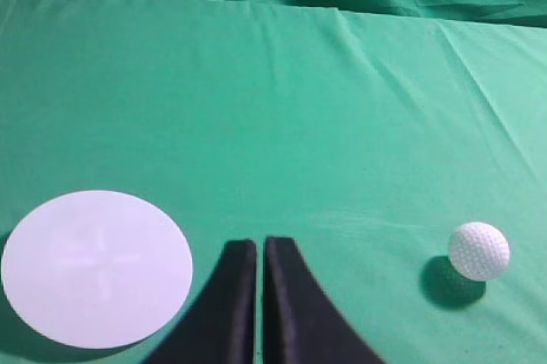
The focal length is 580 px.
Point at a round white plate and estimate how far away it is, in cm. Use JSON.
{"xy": [97, 264], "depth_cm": 37.0}
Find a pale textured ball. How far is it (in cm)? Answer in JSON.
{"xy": [478, 249], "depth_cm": 39.0}
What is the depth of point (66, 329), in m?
0.33
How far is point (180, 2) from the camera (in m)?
0.68
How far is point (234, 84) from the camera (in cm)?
56.5
